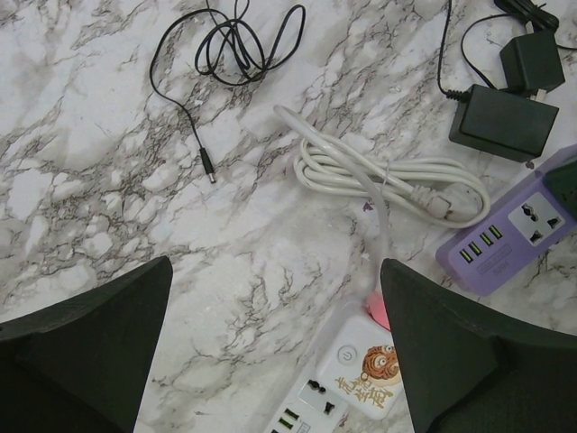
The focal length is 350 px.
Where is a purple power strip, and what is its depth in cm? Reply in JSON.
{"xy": [485, 254], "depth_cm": 29.3}
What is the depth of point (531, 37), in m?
0.303
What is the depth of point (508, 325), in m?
0.078
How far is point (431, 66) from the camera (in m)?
0.335
